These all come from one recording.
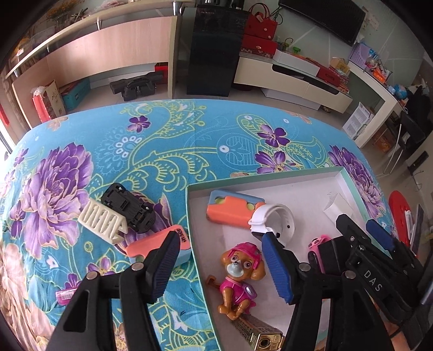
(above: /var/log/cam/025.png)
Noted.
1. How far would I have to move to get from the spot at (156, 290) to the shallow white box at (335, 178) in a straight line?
About 337 mm
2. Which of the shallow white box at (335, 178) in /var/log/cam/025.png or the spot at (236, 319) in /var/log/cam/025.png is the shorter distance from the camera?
The spot at (236, 319) in /var/log/cam/025.png
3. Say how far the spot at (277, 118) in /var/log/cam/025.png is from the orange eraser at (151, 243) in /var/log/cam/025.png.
About 330 mm
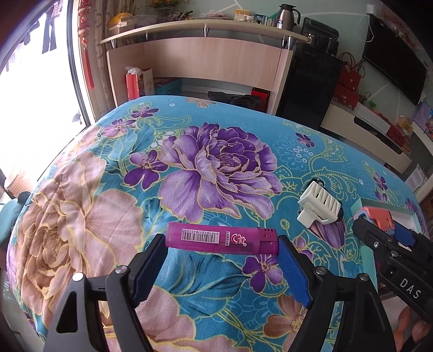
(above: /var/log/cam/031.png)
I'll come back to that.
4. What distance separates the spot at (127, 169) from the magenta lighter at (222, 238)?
About 185 mm
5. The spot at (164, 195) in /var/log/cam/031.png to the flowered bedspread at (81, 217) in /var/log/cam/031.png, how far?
About 126 mm
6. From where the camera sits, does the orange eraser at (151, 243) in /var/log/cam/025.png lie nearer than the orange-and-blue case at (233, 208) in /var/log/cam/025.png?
Yes
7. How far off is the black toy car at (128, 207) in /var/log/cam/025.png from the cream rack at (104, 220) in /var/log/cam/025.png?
About 38 mm
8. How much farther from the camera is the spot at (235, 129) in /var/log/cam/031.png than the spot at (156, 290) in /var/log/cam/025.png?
246 mm
